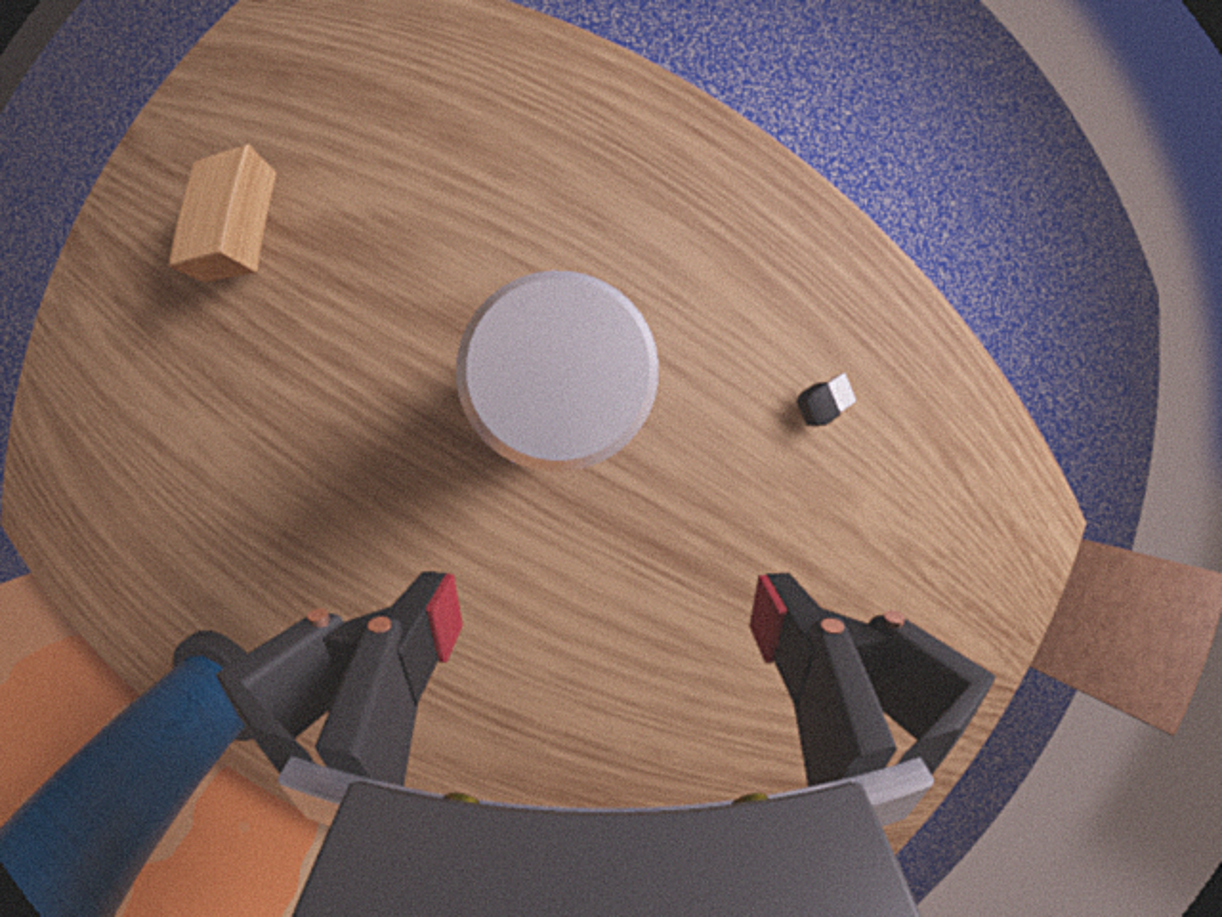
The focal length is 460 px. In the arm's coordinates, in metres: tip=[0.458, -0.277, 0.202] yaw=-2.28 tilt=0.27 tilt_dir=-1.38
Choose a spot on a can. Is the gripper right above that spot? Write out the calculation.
Can: at (556, 371)
Going straight down, the gripper lands at: (558, 494)
Gap right in the picture ≈ -0.008 m
Gap up in the picture ≈ 0.058 m
Picture right, in the arm's axes = (cos(yaw), sin(yaw)) = (cos(-2.28), sin(-2.28)) = (-0.651, -0.759)
Picture up, in the arm's axes = (-sin(yaw), cos(yaw)) = (0.759, -0.651)
Move = gap right * picture right + gap up * picture up = -0.008 * (-0.651, -0.759) + 0.058 * (0.759, -0.651) = (0.049, -0.032) m
Target = tip + move = (0.458, -0.277) + (0.049, -0.032) = (0.507, -0.309) m
Distance to move = sqrt(0.049^2 + (-0.032)^2) = 0.059 m
Lined up (within 0.02 m)? 0.059 >= 0.02, so no
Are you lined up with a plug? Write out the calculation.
Plug: at (825, 400)
Going straight down, the gripper lands at: (558, 494)
Gap right in the picture ≈ 0.171 m
Gap up in the picture ≈ 0.059 m
Picture right, in the arm's axes = (cos(yaw), sin(yaw)) = (cos(-2.28), sin(-2.28)) = (-0.651, -0.759)
Picture up, in the arm's axes = (-sin(yaw), cos(yaw)) = (0.759, -0.651)
Move = gap right * picture right + gap up * picture up = 0.171 * (-0.651, -0.759) + 0.059 * (0.759, -0.651) = (-0.067, -0.168) m
Target = tip + move = (0.458, -0.277) + (-0.067, -0.168) = (0.391, -0.445) m
Distance to move = sqrt((-0.067)^2 + (-0.168)^2) = 0.181 m
Lined up (within 0.02 m)? 0.181 >= 0.02, so no
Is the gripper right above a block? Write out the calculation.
Block: at (224, 216)
Going straight down, the gripper lands at: (558, 494)
Gap right in the picture ≈ -0.206 m
Gap up in the picture ≈ 0.168 m
Picture right, in the arm's axes = (cos(yaw), sin(yaw)) = (cos(-2.28), sin(-2.28)) = (-0.651, -0.759)
Picture up, in the arm's axes = (-sin(yaw), cos(yaw)) = (0.759, -0.651)
Move = gap right * picture right + gap up * picture up = -0.206 * (-0.651, -0.759) + 0.168 * (0.759, -0.651) = (0.262, 0.047) m
Target = tip + move = (0.458, -0.277) + (0.262, 0.047) = (0.720, -0.230) m
Distance to move = sqrt(0.262^2 + 0.047^2) = 0.266 m
Lined up (within 0.02 m)? 0.266 >= 0.02, so no
